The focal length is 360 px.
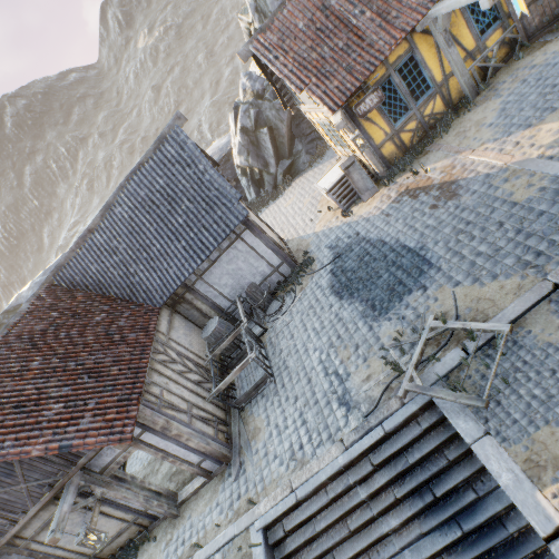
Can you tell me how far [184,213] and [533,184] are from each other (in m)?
9.17

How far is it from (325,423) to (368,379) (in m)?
1.33

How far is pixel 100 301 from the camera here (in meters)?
11.9

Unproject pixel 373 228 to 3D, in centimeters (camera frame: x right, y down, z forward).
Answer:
(288, -151, 1107)

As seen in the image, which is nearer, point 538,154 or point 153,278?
point 538,154

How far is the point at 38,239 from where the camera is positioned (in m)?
79.6

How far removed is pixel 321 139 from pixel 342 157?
5.89 metres

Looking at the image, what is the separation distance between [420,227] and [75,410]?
366 inches

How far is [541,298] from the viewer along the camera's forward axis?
5928mm

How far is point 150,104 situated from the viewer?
236 ft

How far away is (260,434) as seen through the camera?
8763mm

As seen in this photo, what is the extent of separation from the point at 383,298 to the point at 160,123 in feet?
227

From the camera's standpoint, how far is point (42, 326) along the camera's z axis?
1040 centimetres

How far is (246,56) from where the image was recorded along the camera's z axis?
39.4 feet

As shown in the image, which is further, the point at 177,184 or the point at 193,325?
the point at 193,325

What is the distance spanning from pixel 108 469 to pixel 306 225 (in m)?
10.8

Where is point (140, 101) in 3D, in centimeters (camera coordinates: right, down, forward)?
(-2898, -3675, 7744)

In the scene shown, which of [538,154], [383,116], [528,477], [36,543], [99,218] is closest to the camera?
[528,477]

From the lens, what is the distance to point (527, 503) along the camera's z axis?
4.35 metres

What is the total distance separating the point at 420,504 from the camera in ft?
19.2

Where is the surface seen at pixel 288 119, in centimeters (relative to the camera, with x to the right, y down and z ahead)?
(49, -827, 1933)

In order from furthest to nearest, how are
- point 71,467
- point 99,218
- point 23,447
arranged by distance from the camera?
point 99,218 > point 71,467 > point 23,447

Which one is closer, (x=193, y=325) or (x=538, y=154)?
(x=538, y=154)
